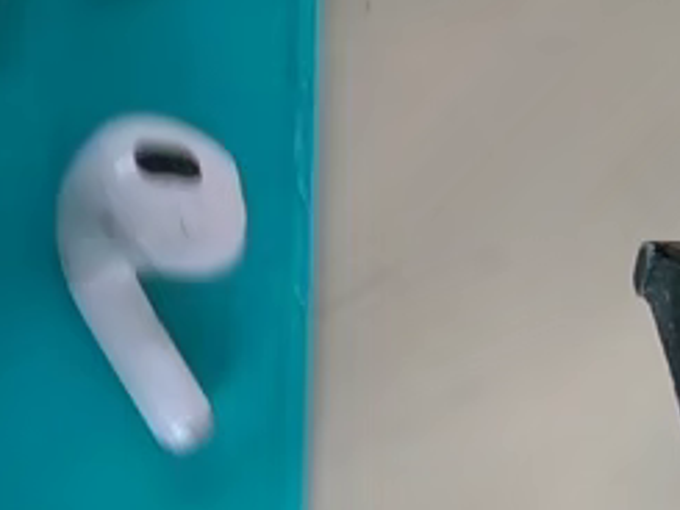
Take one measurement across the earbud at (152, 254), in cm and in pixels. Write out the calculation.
Actual size: about 3.6 cm
Opposite edges: (152, 117), (152, 436)
Size in pixels = 436 - 117 = 319 px
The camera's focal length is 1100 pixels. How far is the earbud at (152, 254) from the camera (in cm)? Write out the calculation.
Depth = focal length * actual size / size in pixels = 1100 * 3.6 / 319 = 12.4 cm
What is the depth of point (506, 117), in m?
0.142
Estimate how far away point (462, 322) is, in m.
0.141
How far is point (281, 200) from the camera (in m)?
0.134
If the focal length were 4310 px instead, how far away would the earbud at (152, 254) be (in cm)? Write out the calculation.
Depth = focal length * actual size / size in pixels = 4310 * 3.6 / 319 = 48.6 cm
